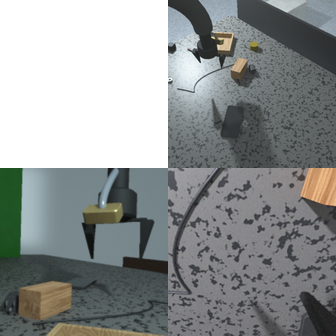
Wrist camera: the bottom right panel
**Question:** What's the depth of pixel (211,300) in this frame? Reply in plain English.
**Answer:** Pixel (211,300) appears at a camera distance of 22.4 centimetres.

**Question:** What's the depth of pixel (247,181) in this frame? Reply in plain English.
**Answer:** Pixel (247,181) appears at a camera distance of 15.5 centimetres.

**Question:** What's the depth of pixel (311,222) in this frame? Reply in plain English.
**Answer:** Pixel (311,222) appears at a camera distance of 18.4 centimetres.

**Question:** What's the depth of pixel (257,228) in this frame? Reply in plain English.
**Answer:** Pixel (257,228) appears at a camera distance of 17.9 centimetres.

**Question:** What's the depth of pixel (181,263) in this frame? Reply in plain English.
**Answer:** Pixel (181,263) appears at a camera distance of 19.0 centimetres.

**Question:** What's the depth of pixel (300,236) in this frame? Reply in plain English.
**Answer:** Pixel (300,236) appears at a camera distance of 19.1 centimetres.

